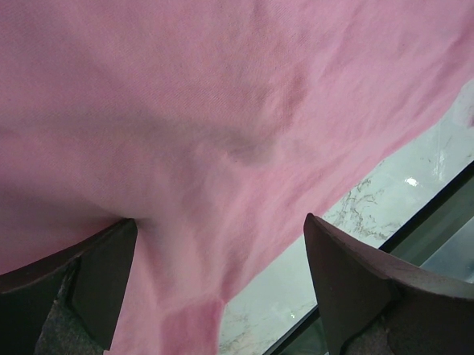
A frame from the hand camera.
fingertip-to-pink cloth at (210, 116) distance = 50 mm
